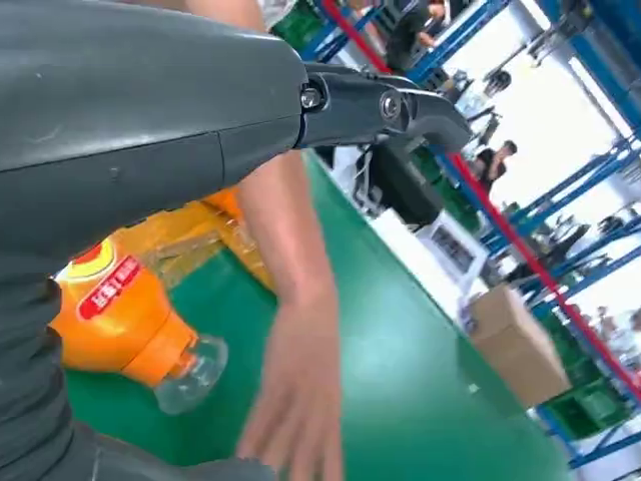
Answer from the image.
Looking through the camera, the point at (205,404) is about 36.7 cm away.
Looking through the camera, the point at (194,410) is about 35.5 cm away.
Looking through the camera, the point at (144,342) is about 31.3 cm away.
